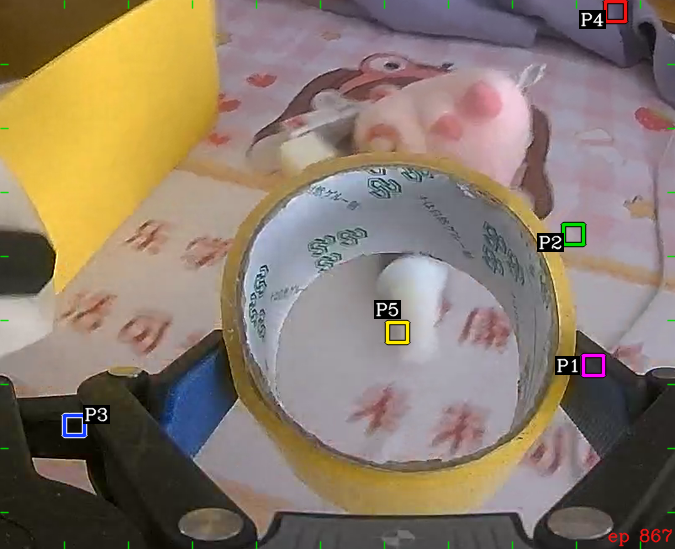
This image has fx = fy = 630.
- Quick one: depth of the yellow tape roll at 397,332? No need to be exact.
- ~31 centimeters
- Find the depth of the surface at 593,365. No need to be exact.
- ~11 centimeters
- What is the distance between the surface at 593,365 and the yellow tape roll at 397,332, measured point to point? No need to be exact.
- ~20 centimeters
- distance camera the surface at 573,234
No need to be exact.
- ~36 centimeters
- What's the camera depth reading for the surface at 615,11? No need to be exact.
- ~52 centimeters
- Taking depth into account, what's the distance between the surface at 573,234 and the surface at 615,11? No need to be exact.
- ~30 centimeters
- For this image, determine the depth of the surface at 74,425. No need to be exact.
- ~9 centimeters
